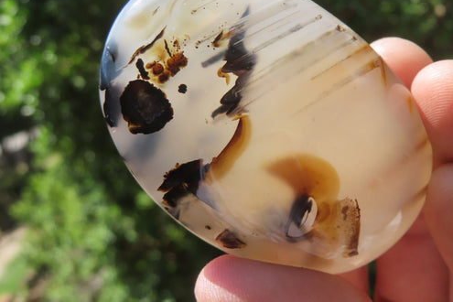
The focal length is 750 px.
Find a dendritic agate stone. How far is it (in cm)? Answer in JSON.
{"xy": [262, 119], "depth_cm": 12.4}
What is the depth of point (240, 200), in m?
0.125
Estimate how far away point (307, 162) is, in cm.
12.3
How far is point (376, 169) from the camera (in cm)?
12.5
